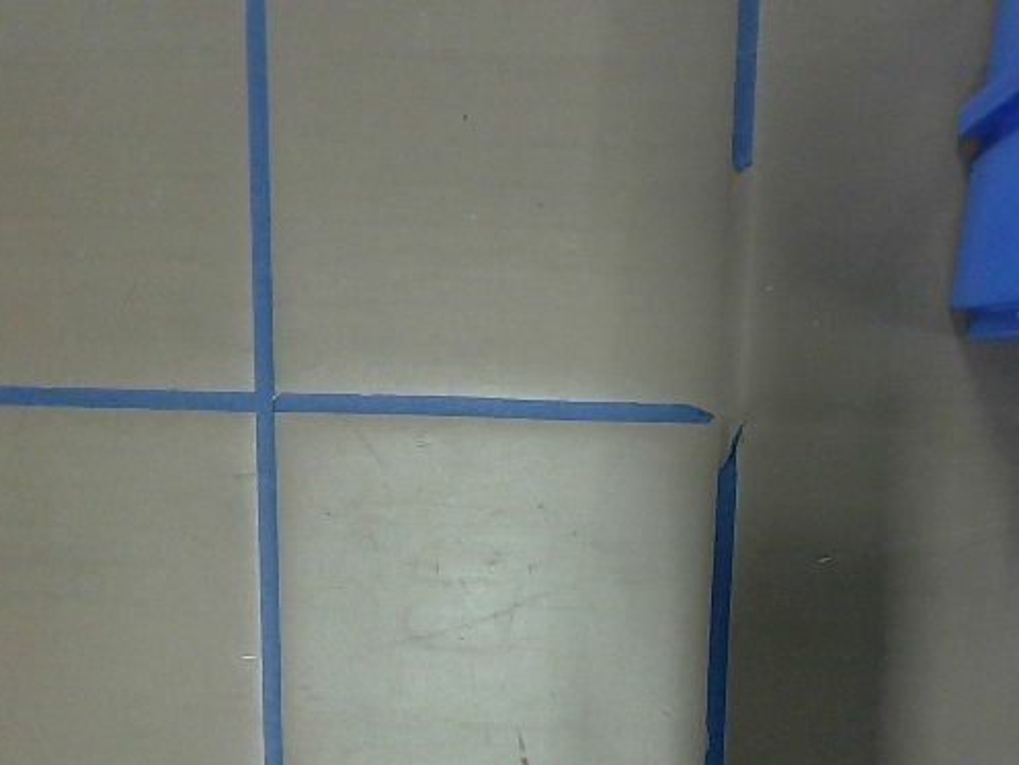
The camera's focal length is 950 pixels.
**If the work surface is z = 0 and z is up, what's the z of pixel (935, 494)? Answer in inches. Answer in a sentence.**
Measured up from the work surface, pixel (935, 494) is at 0.0 in.

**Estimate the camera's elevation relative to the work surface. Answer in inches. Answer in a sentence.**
The camera is 19.1 in above the work surface.

